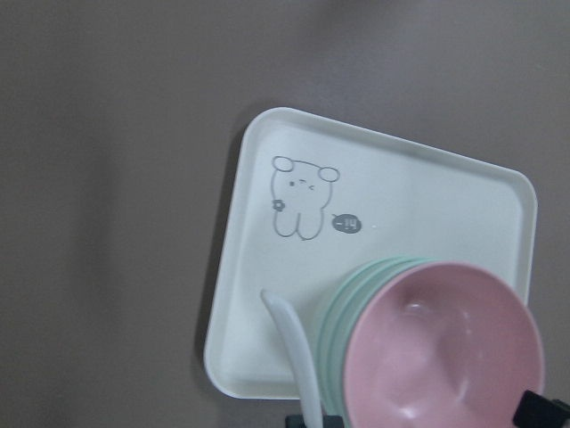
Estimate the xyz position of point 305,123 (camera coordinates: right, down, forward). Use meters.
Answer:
(0.017, -0.077, 0.343)

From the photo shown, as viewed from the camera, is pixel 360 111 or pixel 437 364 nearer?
pixel 437 364

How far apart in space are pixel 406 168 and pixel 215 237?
190 mm

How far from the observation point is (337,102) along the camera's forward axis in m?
0.362

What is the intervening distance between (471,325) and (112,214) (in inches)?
11.21

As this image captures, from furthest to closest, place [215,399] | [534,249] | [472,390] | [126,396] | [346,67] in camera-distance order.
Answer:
[534,249] > [346,67] > [472,390] > [215,399] > [126,396]

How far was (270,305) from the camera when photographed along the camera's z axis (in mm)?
190

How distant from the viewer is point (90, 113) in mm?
281

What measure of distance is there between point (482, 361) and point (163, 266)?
257mm

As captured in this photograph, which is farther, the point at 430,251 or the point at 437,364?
the point at 430,251

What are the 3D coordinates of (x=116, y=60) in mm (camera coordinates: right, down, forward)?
(-119, -110, 291)

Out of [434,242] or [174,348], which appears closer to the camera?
[174,348]

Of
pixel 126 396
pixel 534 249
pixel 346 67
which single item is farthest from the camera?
pixel 534 249

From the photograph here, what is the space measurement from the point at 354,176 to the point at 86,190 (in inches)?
8.30

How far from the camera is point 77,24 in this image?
0.928 feet

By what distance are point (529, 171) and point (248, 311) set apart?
1.140 feet

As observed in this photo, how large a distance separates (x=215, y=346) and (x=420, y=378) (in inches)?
6.44

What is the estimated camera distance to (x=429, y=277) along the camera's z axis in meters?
0.309

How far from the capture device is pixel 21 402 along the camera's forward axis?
255 mm

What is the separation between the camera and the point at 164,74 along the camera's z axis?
0.304 metres

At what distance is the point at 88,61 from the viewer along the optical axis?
0.930ft

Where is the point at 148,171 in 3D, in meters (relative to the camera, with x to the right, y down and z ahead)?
(-0.097, -0.032, 0.294)

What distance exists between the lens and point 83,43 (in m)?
0.283
